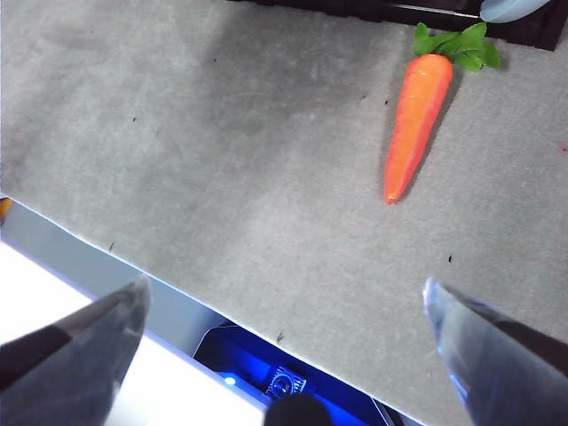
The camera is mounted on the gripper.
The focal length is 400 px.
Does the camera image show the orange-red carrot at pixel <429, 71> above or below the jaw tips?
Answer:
above
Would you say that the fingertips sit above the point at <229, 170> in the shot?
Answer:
no
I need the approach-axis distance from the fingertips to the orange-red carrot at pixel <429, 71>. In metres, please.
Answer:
0.26
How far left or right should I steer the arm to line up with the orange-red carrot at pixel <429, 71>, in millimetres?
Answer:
right: 122
